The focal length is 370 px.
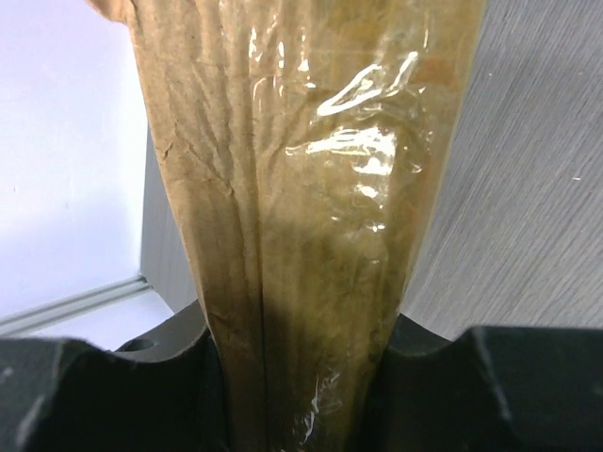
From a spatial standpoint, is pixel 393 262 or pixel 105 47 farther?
pixel 105 47

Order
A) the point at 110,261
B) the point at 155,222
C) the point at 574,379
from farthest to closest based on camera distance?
the point at 110,261
the point at 155,222
the point at 574,379

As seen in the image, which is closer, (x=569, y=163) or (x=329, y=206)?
(x=329, y=206)

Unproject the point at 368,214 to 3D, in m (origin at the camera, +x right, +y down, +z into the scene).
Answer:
(0.012, -0.002, 0.065)

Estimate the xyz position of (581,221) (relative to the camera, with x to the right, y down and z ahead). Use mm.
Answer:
(172, -4, 225)

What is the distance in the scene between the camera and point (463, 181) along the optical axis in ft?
0.88

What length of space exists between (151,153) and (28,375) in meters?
0.61

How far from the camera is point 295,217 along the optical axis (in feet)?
0.22

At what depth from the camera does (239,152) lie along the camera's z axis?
0.06 meters

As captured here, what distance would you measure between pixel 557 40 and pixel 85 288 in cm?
77.4

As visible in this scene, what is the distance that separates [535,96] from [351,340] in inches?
8.98

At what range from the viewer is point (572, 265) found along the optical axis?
233 mm

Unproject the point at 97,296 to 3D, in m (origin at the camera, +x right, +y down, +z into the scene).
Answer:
(-0.393, 0.131, 0.705)

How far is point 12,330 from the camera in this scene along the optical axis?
0.60 metres

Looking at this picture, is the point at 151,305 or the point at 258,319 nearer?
the point at 258,319

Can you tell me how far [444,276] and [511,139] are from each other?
0.370 ft

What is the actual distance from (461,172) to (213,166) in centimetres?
24.3

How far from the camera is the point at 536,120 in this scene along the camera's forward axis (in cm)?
22.9

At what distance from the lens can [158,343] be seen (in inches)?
2.92

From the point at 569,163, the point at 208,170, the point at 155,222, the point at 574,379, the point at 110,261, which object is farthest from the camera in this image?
the point at 110,261

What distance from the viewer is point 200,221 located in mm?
69

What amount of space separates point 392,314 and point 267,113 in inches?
1.79

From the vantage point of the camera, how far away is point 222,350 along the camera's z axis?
0.262 ft
